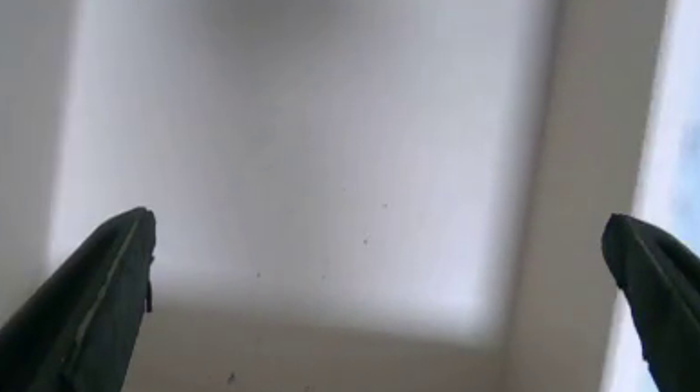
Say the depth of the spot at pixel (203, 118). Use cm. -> ~40.4 cm.
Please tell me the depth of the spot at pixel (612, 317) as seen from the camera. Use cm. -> ~28.9 cm.
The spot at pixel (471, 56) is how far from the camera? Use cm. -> ~40.3 cm.
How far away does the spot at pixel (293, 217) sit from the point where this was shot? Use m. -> ~0.412 m.
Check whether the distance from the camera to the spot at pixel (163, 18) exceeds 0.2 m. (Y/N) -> Y.
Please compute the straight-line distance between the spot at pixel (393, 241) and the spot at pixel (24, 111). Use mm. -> ~243 mm.
